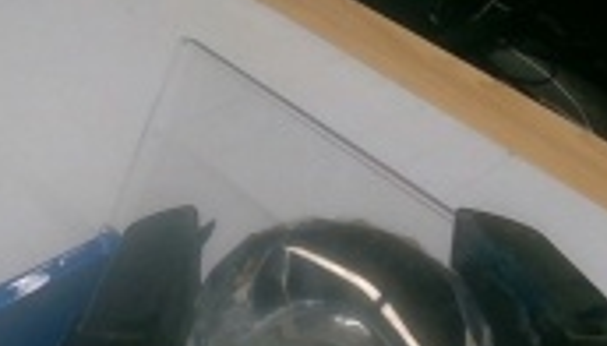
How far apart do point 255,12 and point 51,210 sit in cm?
23.0

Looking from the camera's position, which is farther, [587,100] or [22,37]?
[587,100]

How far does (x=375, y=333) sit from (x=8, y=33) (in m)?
0.402

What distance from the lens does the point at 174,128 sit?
284mm

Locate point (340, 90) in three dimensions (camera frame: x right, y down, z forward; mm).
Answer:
(21, -47, 451)

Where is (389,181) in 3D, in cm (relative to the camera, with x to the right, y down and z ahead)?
(2.6, 0.3, 24.1)

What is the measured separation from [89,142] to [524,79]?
67.97 inches

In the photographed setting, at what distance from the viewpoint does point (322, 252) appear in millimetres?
88

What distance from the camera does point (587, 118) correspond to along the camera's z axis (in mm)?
1869

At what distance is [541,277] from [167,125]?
21.6 cm

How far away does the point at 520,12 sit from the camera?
2.019 meters

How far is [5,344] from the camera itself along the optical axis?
251 mm

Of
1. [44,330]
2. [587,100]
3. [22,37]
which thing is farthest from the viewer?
[587,100]

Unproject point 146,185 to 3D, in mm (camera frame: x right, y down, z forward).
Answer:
(-60, 5, 293)

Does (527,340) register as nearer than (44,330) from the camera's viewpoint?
Yes

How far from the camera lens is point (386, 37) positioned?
555 mm

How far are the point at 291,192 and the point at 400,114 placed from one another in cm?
19.4

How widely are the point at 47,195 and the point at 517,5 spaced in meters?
1.834

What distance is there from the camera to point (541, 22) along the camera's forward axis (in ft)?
6.615

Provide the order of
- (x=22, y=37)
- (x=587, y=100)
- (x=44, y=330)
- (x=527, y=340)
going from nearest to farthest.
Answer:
(x=527, y=340), (x=44, y=330), (x=22, y=37), (x=587, y=100)

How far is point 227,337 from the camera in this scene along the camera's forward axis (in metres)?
0.085

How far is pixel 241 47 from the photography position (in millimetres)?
470

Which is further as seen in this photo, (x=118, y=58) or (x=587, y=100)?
(x=587, y=100)
